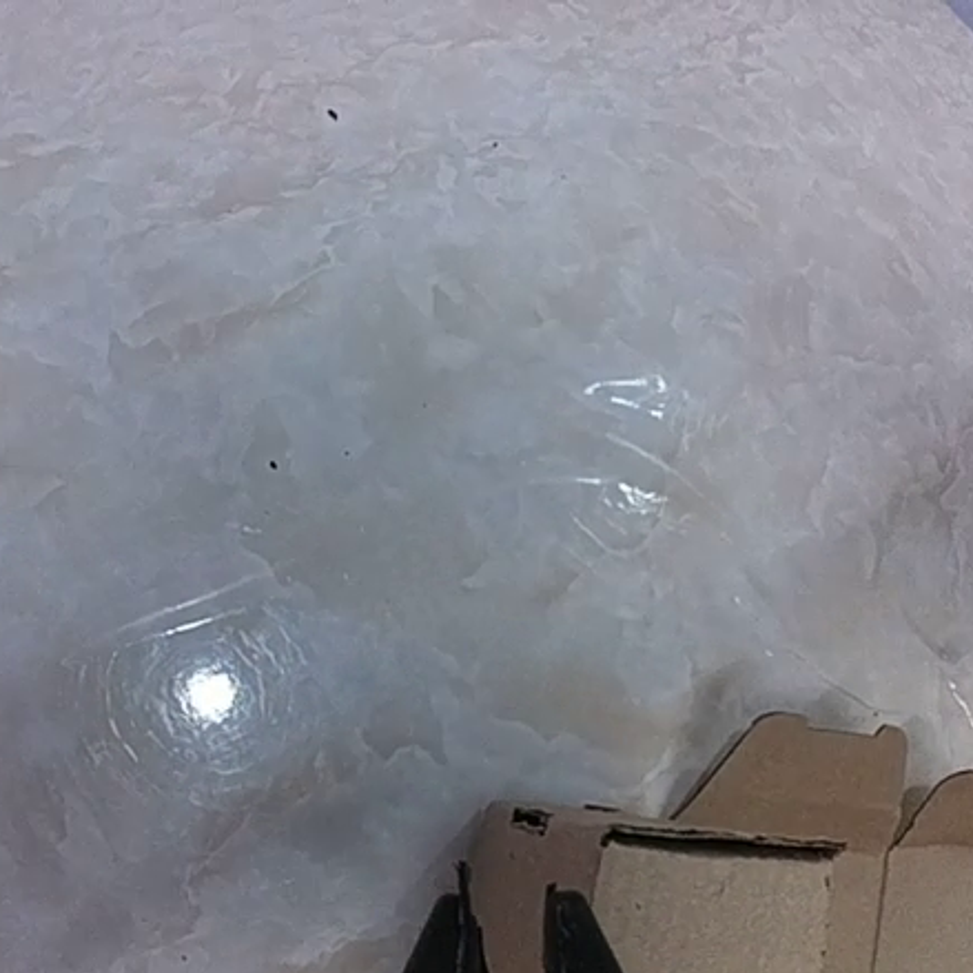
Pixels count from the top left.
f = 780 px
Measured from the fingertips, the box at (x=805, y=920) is 65 mm away.
